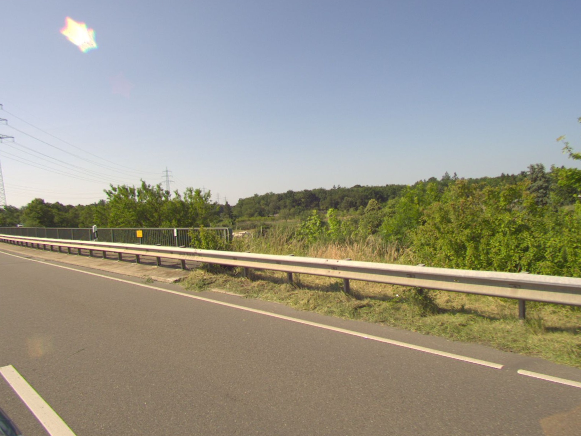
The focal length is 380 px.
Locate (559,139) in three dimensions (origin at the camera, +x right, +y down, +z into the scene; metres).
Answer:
(5.11, -1.45, 7.32)

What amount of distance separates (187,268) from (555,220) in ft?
28.2

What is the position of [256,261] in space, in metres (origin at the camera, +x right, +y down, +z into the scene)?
(-0.70, 0.85, 7.77)

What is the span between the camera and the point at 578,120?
8.46 meters

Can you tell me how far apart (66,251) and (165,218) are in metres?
12.9

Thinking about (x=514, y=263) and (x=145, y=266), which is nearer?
(x=514, y=263)

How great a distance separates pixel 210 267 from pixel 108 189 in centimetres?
2733

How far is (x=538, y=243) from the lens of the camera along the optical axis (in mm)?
7125

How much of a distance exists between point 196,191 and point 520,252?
27.3 metres

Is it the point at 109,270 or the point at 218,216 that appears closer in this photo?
the point at 109,270

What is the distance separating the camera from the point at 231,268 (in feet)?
32.8

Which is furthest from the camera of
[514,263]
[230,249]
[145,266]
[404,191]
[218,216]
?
[218,216]

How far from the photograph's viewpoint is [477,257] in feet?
24.9

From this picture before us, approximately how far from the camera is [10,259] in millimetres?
17278

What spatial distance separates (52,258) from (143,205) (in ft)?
53.2

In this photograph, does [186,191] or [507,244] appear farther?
[186,191]

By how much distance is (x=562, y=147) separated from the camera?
24.5 ft

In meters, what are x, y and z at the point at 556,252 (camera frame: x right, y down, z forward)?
(4.67, 0.59, 6.78)

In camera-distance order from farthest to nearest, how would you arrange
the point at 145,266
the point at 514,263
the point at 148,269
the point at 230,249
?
1. the point at 145,266
2. the point at 148,269
3. the point at 230,249
4. the point at 514,263

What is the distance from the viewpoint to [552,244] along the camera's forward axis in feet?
23.5

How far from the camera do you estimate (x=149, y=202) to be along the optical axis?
28907 millimetres

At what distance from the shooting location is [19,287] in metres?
9.01

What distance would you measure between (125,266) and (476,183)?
1011 centimetres
